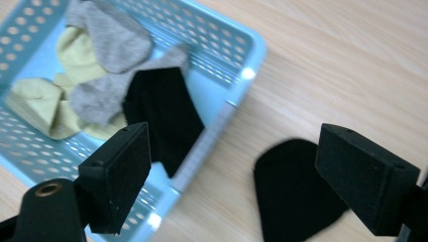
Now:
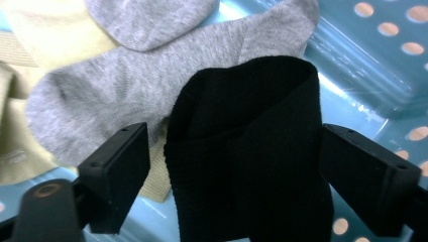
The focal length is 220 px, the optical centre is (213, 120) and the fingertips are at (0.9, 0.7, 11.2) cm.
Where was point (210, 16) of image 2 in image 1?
[148, 57]
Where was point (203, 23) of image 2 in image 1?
[145, 60]
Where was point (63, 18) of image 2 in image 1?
[86, 65]
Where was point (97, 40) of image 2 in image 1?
[99, 72]
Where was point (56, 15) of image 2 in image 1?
[83, 64]
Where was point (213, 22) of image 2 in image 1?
[149, 59]
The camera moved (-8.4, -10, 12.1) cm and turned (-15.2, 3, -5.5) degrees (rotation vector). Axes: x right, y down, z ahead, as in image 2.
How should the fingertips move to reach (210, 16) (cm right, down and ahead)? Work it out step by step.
Same point in image 1: (148, 57)
Lens distortion: small
Without the rotation = (148, 57) rotated by (15.2, -3, 5.5) degrees = (136, -23)
Shift in x = 136 - 210 = -74 px
Pixels from centre = 136 - 213 = -77 px
Depth = (focal length * move right - pixels from centre * move ahead) / shift = (220 * (-8.4) - (-77) * 12.1) / (-74) = (-1848 - (-931.7)) / (-74) = -916.3 / (-74) = 12.4 cm
Right of the camera = (x - centre x) * depth / focal length = (210 - 213) * 12.4 / 220 = -0.2 cm
Down from the camera = (y - centre y) * depth / focal length = (16 - 120) * 12.4 / 220 = -5.9 cm
Offset = (right, down, depth) - fingertips = (-0.2, -5.9, 12.4) - (0.9, 0.7, 11.2) = (-1.1, -6.6, 1.2) cm
If I closed now, would that point be between the fingertips? no
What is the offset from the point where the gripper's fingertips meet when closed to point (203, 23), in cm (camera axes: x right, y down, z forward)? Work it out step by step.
Same point in image 1: (145, 60)
Lens distortion: small
Without the rotation = (145, 60) rotated by (15.2, -3, 5.5) degrees = (133, -19)
Shift in x = 133 - 203 = -70 px
Pixels from centre = 133 - 213 = -80 px
Depth = (focal length * move right - pixels from centre * move ahead) / shift = (220 * (-8.4) - (-80) * 12.1) / (-70) = (-1848 - (-968)) / (-70) = -880 / (-70) = 12.6 cm
Right of the camera = (x - centre x) * depth / focal length = (203 - 213) * 12.6 / 220 = -0.6 cm
Down from the camera = (y - centre y) * depth / focal length = (23 - 120) * 12.6 / 220 = -5.6 cm
Offset = (right, down, depth) - fingertips = (-0.6, -5.6, 12.6) - (0.9, 0.7, 11.2) = (-1.5, -6.3, 1.4) cm
If I closed now, would that point be between the fingertips? no
